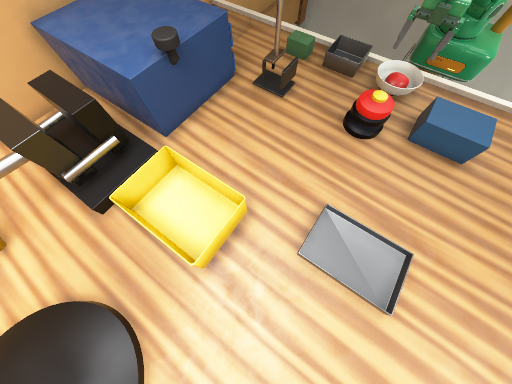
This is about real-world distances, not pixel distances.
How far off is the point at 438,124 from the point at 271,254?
1.885ft

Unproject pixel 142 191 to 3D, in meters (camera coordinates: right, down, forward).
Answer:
(-0.301, -0.001, 0.531)

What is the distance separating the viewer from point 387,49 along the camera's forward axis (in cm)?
169.1

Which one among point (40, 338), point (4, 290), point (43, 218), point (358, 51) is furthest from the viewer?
point (358, 51)

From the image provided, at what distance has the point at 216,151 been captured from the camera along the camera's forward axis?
61.4 centimetres

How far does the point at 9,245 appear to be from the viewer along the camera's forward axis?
49.9 cm

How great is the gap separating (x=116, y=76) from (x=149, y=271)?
480 mm

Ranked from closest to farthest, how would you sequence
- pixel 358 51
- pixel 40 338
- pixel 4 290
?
1. pixel 40 338
2. pixel 4 290
3. pixel 358 51

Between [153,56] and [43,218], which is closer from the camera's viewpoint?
[153,56]

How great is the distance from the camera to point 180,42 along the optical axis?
20.28 inches

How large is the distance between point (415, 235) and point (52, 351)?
2.650 ft

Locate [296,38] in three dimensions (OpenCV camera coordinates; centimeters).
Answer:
(15.4, -58.4, 76.0)

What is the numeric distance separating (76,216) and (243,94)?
627 mm

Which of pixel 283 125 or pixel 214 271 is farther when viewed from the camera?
pixel 283 125

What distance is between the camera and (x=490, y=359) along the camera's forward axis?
15.58 inches

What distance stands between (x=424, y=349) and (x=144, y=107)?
856mm

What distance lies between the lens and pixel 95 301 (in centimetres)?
44.5

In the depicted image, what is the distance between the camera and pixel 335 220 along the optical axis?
0.52 m

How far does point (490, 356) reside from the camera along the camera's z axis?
398mm

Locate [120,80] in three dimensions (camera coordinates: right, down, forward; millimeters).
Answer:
(-336, -276, 495)

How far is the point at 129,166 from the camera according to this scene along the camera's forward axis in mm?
547

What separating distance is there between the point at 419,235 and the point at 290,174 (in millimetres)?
356

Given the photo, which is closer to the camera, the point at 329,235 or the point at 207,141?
the point at 329,235
